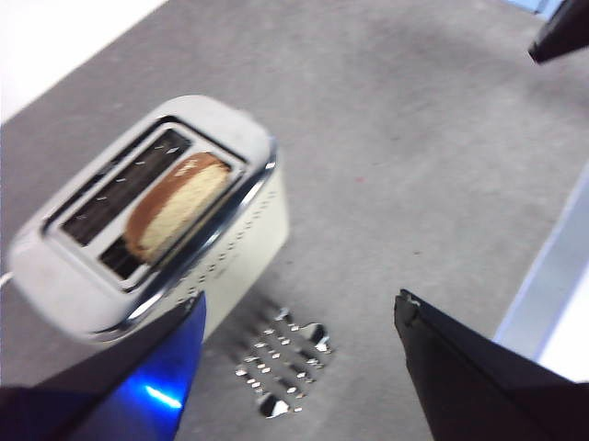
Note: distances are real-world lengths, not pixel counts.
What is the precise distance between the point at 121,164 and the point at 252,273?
184mm

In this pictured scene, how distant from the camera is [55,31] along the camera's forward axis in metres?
0.68

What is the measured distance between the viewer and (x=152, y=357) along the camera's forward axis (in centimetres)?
9.3

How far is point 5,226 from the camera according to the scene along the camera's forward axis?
0.59 metres

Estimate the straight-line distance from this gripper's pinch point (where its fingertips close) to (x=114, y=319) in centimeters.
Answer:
25.8

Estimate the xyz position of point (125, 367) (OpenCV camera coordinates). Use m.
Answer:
(-0.036, 0.030, 0.085)

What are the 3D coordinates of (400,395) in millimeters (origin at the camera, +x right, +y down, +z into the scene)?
(109, 193, 462)

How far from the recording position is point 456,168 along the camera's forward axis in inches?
23.43

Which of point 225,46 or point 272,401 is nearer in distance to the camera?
point 272,401

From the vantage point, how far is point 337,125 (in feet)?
2.12

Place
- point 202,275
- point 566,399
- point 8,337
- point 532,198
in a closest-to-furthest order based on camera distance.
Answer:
point 566,399 → point 202,275 → point 8,337 → point 532,198

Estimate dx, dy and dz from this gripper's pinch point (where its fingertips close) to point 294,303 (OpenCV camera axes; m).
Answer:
(-0.008, 0.075, 0.383)

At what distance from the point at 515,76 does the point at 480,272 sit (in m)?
0.35

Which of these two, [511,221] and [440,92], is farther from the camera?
[440,92]

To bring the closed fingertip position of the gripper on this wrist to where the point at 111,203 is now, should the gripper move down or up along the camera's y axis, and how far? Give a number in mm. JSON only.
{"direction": "up", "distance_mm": 44}

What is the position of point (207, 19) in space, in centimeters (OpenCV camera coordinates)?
(-17.4, -37.5, 78.1)

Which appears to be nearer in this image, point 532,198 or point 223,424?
point 223,424

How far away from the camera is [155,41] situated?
0.76 m

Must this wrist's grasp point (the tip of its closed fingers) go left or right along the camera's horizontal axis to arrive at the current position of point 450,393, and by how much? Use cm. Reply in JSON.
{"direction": "right", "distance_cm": 3.4}

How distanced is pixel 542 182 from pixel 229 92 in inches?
19.29

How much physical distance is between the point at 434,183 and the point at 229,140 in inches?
12.23

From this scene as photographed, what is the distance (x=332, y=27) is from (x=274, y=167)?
1.525 ft

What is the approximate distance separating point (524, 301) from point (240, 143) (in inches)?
14.97

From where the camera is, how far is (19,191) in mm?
613

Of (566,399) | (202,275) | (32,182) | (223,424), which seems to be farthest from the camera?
(32,182)

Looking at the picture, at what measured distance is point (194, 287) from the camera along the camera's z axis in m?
0.38

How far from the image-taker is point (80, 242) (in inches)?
14.59
